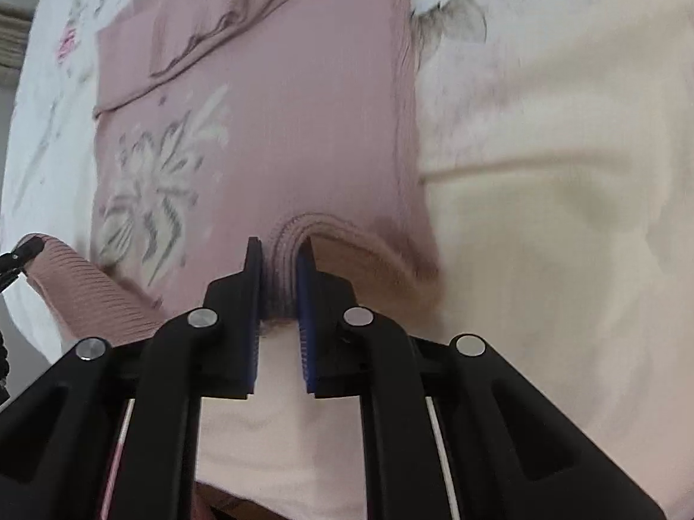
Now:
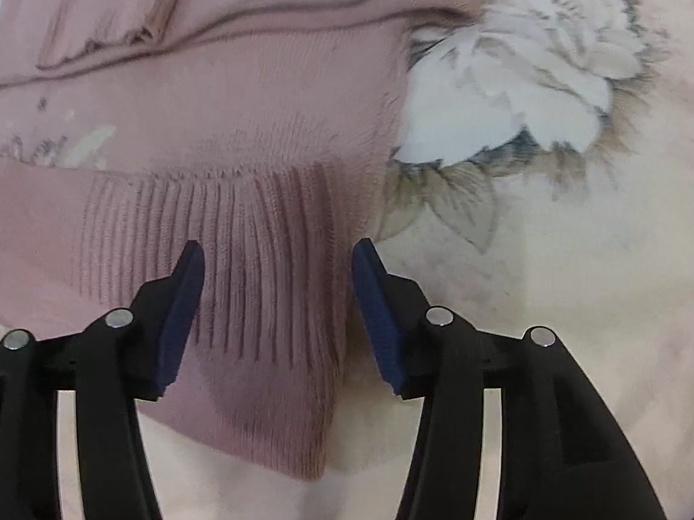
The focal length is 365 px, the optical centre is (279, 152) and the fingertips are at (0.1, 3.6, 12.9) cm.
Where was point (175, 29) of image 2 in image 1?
[252, 5]
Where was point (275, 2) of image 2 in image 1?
out of view
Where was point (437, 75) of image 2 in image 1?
out of view
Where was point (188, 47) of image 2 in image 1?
[264, 16]
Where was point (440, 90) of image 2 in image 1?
out of view
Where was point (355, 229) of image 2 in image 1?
[403, 74]
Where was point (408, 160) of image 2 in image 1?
[421, 13]
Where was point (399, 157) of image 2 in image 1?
[416, 14]
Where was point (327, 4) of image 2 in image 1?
out of view
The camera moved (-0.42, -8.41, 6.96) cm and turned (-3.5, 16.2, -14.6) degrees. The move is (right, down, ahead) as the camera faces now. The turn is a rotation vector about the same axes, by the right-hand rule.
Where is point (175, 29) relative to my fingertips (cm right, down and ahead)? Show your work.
In image 1: (252, 5)
Lens distortion: small
Corrected for the turn = (252, 5) rotated by (3.5, -16.2, 14.6) degrees = (187, -45)
Disparity in y = -45 - 29 = -74 px
Pixels from centre = -45 - 152 = -197 px
Depth = (focal length × move down - pixels from centre × move ahead) / disparity = (365 × (-8.41) - (-197) × 6.96) / (-74) = (-3069.65 - (-1371.12)) / (-74) = -1698.53 / (-74) = 23.0 cm
Right of the camera ≈ -7.0 cm
Down from the camera ≈ -8.3 cm
From the fingertips = (right, down, depth) - fingertips = (-7.0, -8.3, 23.0) - (0.1, 3.6, 12.9) = (-7.1, -11.9, 10.1) cm
Is that point where the fingertips would close? no
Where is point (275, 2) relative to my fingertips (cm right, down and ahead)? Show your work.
In image 1: out of view, so can't triangulate
Depth by eye ≈ 18.8 cm
Right of the camera ≈ -0.2 cm
Down from the camera ≈ -8.2 cm
From the fingertips = (right, down, depth) - fingertips = (-0.2, -8.2, 18.8) - (0.1, 3.6, 12.9) = (-0.3, -11.8, 5.9) cm
Is that point where the fingertips would close? no
